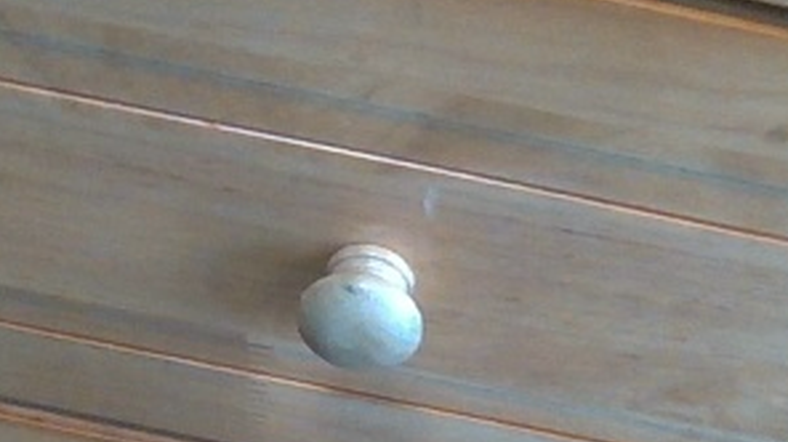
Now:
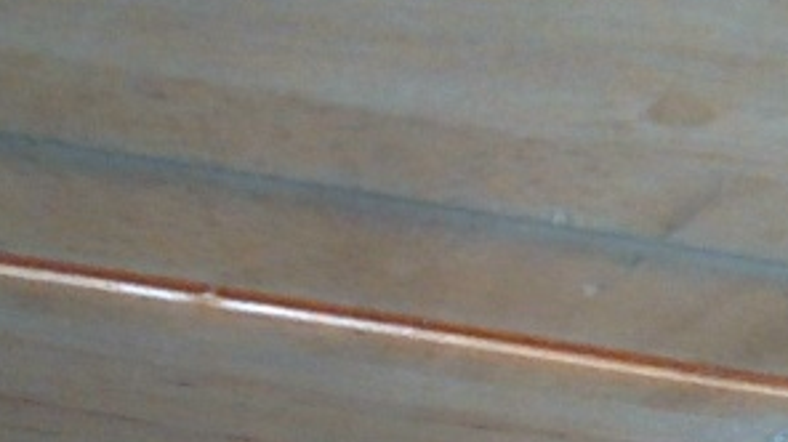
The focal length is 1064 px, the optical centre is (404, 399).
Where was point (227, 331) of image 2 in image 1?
[222, 139]
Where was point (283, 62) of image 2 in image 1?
[238, 40]
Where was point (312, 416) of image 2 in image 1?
[255, 178]
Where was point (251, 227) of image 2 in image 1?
[230, 97]
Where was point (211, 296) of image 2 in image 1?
[217, 124]
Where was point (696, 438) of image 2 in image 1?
[399, 189]
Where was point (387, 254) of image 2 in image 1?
[276, 108]
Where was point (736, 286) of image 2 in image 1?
[394, 121]
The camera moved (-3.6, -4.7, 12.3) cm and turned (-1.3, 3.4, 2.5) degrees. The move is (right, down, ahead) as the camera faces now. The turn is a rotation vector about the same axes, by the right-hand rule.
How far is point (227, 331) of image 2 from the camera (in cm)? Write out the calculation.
In image 1: (222, 139)
Lens distortion: small
With the camera's turn undone = (222, 139) rotated by (1.3, -3.4, -2.5) degrees = (143, 120)
Shift in y = 120 − 331 = -211 px
Pixels from centre = 120 − 399 = -279 px
Depth = (focal length × move down − pixels from centre × move ahead) ÷ shift = (1064 × (-4.7) − (-279) × 12.3) ÷ (-211) = (-5000.8 − (-3431.7)) ÷ (-211) = -1569.1 ÷ (-211) = 7.4 cm
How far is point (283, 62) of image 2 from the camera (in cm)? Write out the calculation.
In image 1: (238, 40)
Lens distortion: small
With the camera's turn undone = (238, 40) rotated by (1.3, -3.4, -2.5) degrees = (155, 18)
Shift in x = 155 − 283 = -128 px
Pixels from centre = 155 − 404 = -249 px
Depth = (focal length × move right − pixels from centre × move ahead) ÷ shift = (1064 × (-3.6) − (-249) × 12.3) ÷ (-128) = (-3830.4 − (-3062.7)) ÷ (-128) = -767.7 ÷ (-128) = 6.0 cm
